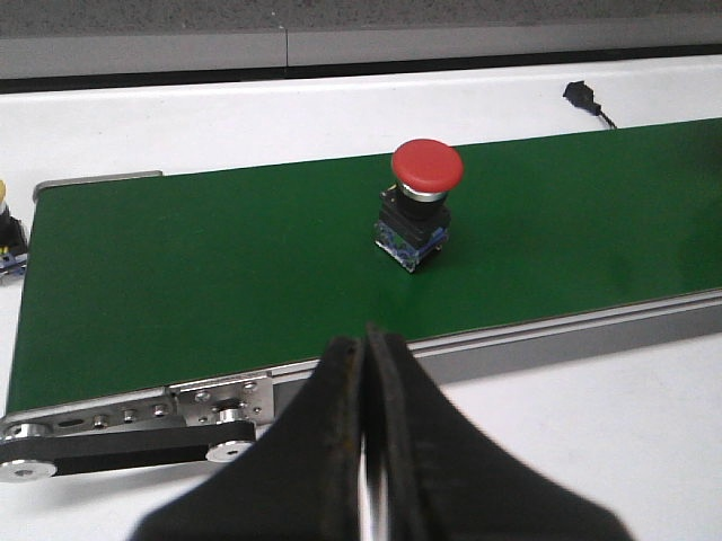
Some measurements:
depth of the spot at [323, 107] 0.529 meters
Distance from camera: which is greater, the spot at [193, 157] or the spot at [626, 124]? the spot at [626, 124]
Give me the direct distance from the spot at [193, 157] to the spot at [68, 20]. 0.151 meters
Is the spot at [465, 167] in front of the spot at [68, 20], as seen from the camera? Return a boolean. true
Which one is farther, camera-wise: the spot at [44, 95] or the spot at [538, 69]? the spot at [538, 69]
